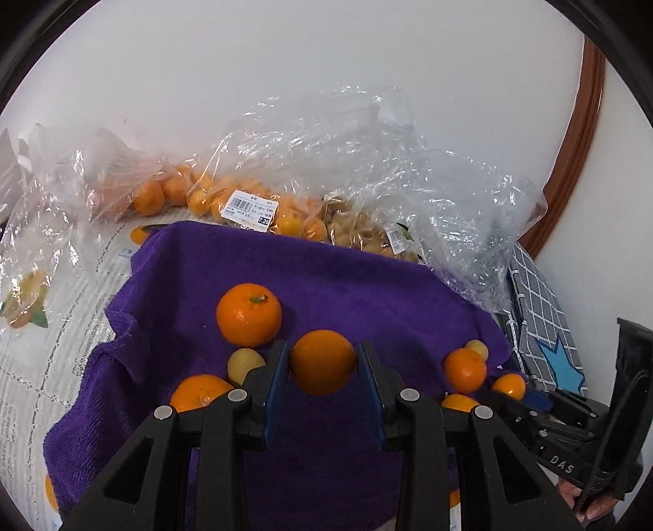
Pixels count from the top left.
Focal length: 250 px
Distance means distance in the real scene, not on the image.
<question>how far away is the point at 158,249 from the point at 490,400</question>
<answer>The vector from the point at 490,400 to the point at 158,249 has a length of 0.284 meters.</answer>
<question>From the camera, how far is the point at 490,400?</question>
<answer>In camera coordinates, the point at 490,400 has a depth of 0.154 meters.</answer>
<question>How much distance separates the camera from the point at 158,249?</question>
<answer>Measured from the camera, the point at 158,249 is 0.154 meters away.</answer>
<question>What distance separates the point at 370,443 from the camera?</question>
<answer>The point at 370,443 appears at a camera distance of 0.134 meters.</answer>
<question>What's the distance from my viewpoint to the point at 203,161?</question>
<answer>The point at 203,161 is at a depth of 0.254 meters.</answer>
